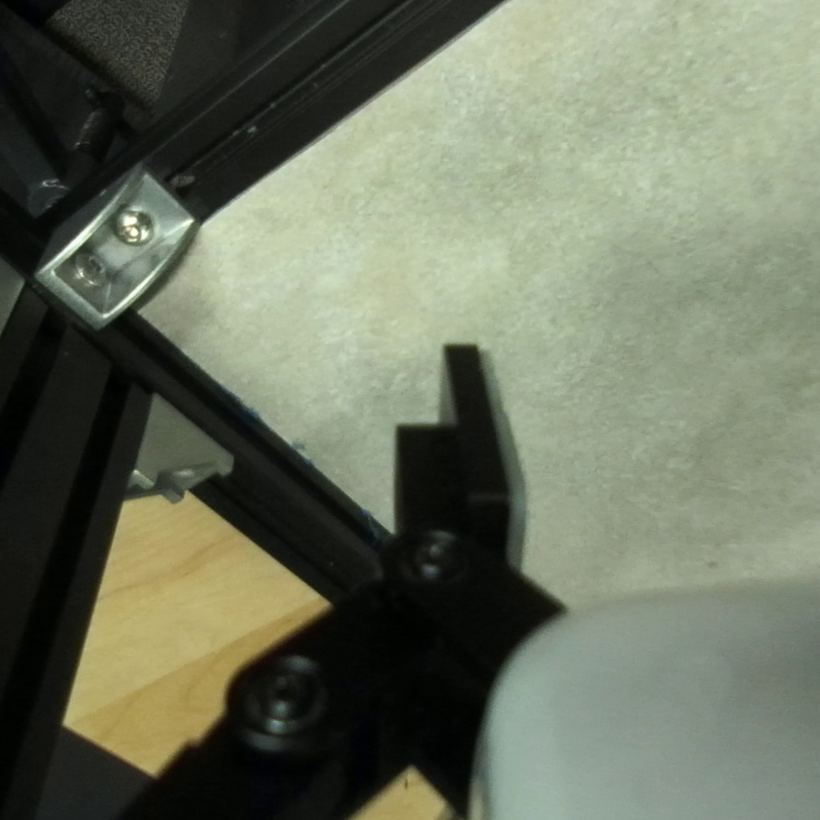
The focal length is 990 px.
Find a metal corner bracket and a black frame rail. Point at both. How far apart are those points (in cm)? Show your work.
Metal corner bracket: pixel (120, 247), depth ≈ 22.7 cm
Black frame rail: pixel (356, 39), depth ≈ 20.7 cm
Gap across the image ≈ 6.8 cm
Depth gap = 22.7 - 20.7 = 2.0 cm
Distance = sqrt(gap across the image^2 + depth gap^2) = sqrt(6.8^2 + 2.0^2) = 7.1 cm
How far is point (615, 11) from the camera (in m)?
0.202
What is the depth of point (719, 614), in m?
0.079
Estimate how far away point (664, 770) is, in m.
0.068
